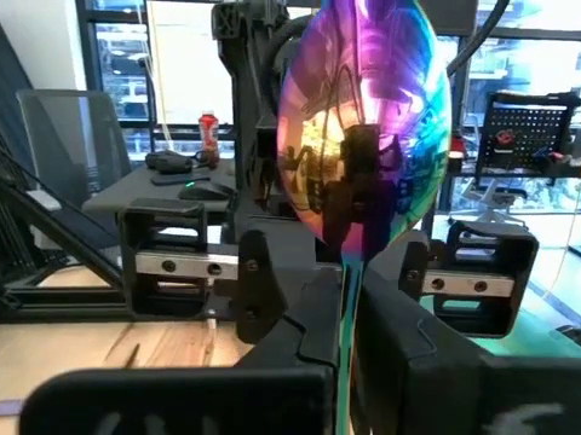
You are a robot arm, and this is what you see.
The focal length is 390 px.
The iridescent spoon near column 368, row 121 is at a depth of 84 millimeters.
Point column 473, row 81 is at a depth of 3369 millimeters.
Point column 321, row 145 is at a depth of 89 millimeters.
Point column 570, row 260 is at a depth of 2865 millimeters.
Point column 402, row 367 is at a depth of 61 millimeters.
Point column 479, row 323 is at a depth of 190 millimeters.
